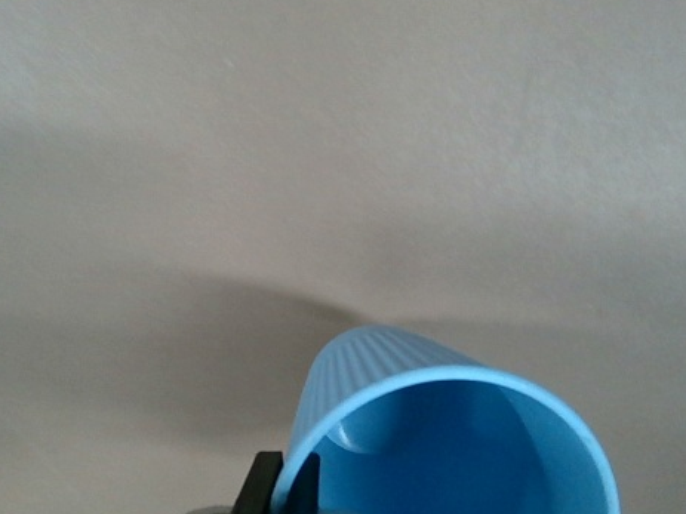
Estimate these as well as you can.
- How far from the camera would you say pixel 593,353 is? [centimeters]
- It's roughly 26.2 cm from the lens.
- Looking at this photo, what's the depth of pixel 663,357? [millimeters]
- Estimated at 265 mm.
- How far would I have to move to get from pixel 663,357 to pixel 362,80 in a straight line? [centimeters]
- Roughly 18.4 cm.
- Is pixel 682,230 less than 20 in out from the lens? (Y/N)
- Y
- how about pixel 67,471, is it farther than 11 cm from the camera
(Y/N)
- Y
